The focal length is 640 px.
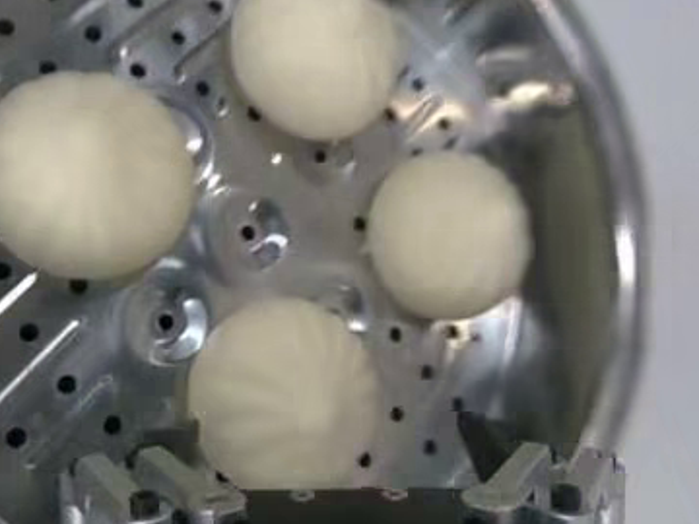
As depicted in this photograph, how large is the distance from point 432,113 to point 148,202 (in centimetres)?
15.6

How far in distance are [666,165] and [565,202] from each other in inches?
6.59

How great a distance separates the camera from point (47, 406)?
8.77 inches

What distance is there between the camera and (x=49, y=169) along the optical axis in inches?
7.87

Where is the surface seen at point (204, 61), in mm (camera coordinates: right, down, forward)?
(-63, -87, 276)

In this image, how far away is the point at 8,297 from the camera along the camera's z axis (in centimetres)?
22.4

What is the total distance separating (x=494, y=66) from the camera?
0.312 meters

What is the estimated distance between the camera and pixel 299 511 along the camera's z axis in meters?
0.157

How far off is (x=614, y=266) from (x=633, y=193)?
0.110 ft

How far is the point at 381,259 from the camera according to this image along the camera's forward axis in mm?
277

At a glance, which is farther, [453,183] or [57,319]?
[453,183]

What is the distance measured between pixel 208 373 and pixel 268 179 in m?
0.087

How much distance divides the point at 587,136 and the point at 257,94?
0.146 metres

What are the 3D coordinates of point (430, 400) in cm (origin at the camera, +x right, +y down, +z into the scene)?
(3.6, 6.3, 29.2)

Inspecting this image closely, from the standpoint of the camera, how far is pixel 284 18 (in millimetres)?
251

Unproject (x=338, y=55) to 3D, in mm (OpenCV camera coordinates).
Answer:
(-5, -82, 258)

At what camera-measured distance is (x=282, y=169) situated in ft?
0.920

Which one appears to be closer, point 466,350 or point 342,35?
point 342,35

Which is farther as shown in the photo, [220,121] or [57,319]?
[220,121]

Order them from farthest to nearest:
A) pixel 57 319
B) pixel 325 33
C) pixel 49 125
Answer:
1. pixel 325 33
2. pixel 57 319
3. pixel 49 125

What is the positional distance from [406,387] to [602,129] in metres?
0.142

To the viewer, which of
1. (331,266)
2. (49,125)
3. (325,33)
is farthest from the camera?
(331,266)

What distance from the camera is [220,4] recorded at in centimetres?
28.5
